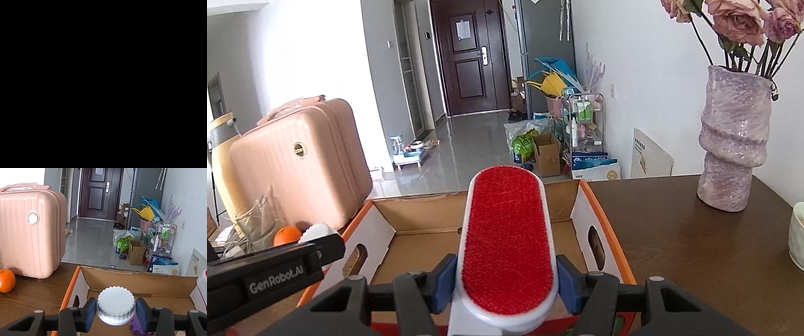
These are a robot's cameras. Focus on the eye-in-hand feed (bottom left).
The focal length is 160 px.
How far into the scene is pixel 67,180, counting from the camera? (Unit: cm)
Roughly 366.2 centimeters from the viewpoint.
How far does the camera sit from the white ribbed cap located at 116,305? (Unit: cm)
Approximately 13.9 centimeters.
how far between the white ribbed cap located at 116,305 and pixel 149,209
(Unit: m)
Looks like 2.516 meters.
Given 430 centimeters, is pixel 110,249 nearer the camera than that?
Yes
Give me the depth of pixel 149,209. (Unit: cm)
Close to 243.9 centimeters.
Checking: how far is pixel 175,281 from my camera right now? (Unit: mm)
I'd say 387 millimeters.
